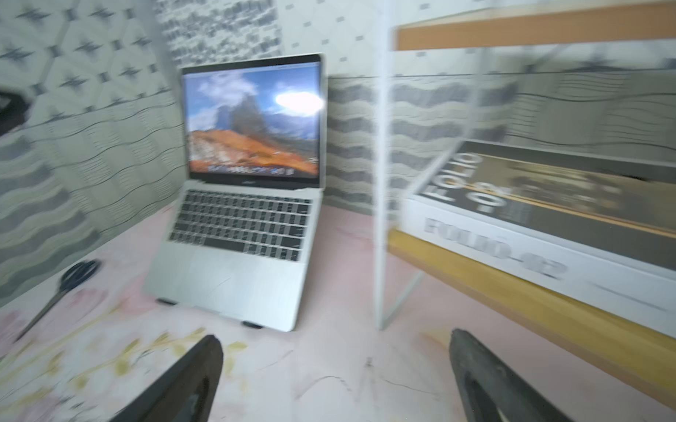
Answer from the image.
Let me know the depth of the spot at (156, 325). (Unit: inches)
15.6in
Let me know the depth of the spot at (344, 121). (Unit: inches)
20.0in
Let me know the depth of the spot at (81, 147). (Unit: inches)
21.7in
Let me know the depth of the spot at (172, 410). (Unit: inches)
2.7in
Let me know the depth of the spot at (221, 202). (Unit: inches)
18.4in
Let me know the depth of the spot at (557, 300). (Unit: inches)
7.5in
